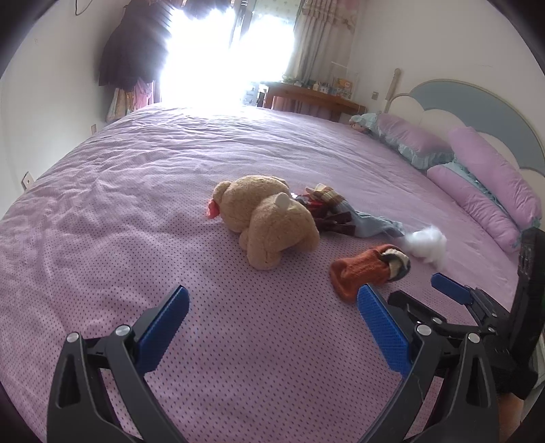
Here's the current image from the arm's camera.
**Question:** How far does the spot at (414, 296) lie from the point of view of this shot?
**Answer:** 21.9 centimetres

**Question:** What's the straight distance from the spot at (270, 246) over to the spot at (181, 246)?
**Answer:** 10.0 centimetres

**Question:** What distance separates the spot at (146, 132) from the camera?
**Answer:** 49.7 centimetres

